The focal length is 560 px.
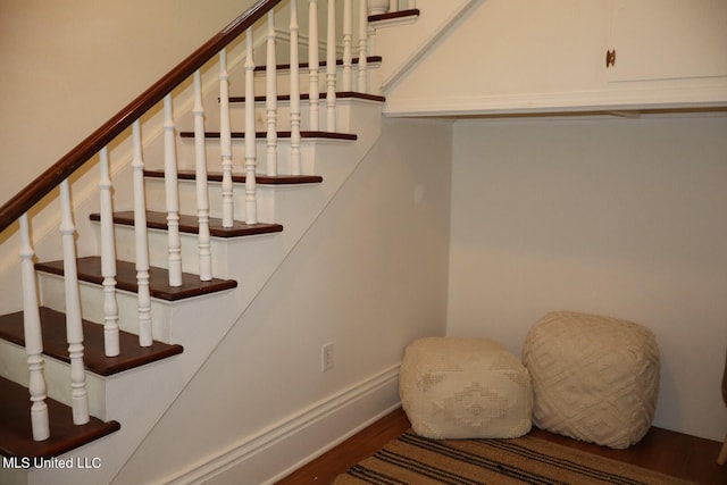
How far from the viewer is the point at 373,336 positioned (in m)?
2.94

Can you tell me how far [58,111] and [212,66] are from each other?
0.85 metres

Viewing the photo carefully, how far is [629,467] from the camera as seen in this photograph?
2.52m

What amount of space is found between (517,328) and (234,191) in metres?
1.90

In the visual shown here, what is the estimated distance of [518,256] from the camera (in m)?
3.28

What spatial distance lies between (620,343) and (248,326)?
171 centimetres

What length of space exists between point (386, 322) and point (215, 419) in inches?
45.1

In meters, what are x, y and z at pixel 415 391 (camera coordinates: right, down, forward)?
(0.25, 0.73, 2.75)

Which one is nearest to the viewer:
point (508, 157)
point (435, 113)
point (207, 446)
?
point (207, 446)

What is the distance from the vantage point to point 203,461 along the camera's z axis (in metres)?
2.11

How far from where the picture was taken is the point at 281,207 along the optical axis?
224cm

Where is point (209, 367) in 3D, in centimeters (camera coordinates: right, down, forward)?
(-58, 47, 210)

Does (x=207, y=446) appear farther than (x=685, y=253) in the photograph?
No

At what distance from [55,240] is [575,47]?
2.32 m

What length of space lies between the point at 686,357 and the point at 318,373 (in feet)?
6.05

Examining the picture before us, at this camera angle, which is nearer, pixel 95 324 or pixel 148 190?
pixel 95 324

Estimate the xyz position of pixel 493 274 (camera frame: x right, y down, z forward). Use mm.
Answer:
(783, 191, 3377)

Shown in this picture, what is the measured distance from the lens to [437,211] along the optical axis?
132 inches

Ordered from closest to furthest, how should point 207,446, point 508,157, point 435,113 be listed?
point 207,446 → point 435,113 → point 508,157

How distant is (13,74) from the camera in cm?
225

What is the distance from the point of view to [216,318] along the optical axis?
2.05 metres

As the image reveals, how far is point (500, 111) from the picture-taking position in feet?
7.94

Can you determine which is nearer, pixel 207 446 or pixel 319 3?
pixel 207 446
